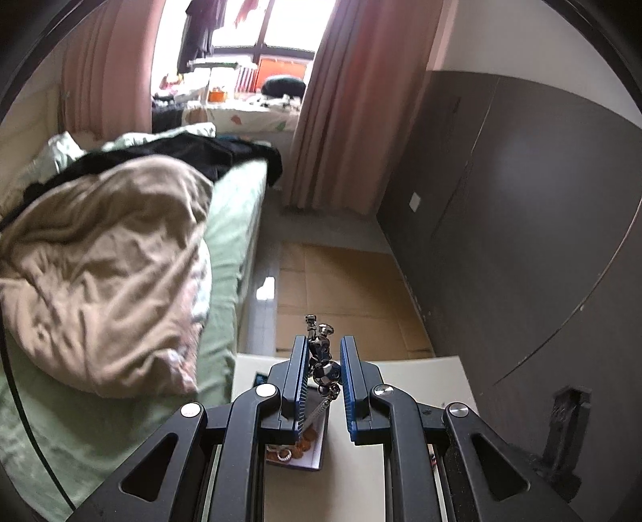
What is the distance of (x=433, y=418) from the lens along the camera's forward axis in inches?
2.58

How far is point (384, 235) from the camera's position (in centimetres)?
162.9

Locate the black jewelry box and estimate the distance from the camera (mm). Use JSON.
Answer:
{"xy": [299, 450], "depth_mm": 265}

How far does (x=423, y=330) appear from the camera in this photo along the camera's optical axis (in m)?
1.082

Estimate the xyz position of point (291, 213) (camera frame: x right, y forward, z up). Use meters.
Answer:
(-0.210, 1.582, 0.432)

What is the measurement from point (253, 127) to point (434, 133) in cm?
105.8

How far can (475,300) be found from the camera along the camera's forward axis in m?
0.802

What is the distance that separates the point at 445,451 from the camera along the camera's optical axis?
0.056 meters

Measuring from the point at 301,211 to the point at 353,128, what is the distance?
651mm

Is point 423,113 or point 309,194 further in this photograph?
point 309,194

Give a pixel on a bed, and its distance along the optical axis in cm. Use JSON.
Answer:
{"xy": [120, 249], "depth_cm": 35.1}

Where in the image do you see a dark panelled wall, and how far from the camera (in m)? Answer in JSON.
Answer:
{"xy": [522, 200], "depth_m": 0.590}

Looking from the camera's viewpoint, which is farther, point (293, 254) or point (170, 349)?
point (293, 254)

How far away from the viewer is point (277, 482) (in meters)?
0.238

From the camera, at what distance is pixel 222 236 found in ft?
1.928

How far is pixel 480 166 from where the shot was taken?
0.775 m

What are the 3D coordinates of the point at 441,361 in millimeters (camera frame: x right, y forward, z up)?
(238, 435, -165)

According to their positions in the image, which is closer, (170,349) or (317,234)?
(170,349)

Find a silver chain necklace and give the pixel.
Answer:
(321, 363)

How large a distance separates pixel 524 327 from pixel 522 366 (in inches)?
4.80

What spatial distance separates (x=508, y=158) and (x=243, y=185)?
3.211ft
